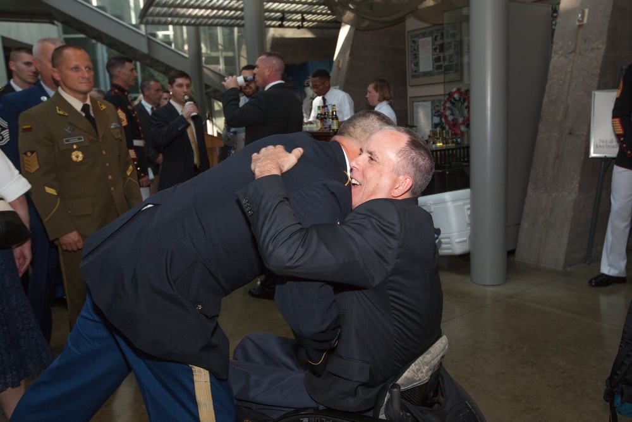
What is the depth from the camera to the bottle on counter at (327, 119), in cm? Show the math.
Edge pixels: (325, 104), (326, 130)
Physical span across the line of sight ≈ 25.4 cm
Span in pixels = √((326 - 325)² + (130 - 104)²) = 26 px
Focal length ≈ 540 px
Distance = focal length · physical span / span in pixels = 540 · 25.4 / 26 = 527.5 cm
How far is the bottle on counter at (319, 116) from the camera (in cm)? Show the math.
Edge pixels: (318, 105), (320, 130)
Physical span across the line of sight ≈ 24.2 cm
Span in pixels = √((320 - 318)² + (130 - 105)²) = 25 px
Distance = focal length · physical span / span in pixels = 540 · 24.2 / 25 = 522.7 cm
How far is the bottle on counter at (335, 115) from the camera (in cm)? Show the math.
Edge pixels: (335, 104), (334, 130)
Physical span across the line of sight ≈ 24.6 cm
Span in pixels = √((335 - 334)² + (130 - 104)²) = 26 px
Distance = focal length · physical span / span in pixels = 540 · 24.6 / 26 = 510.9 cm
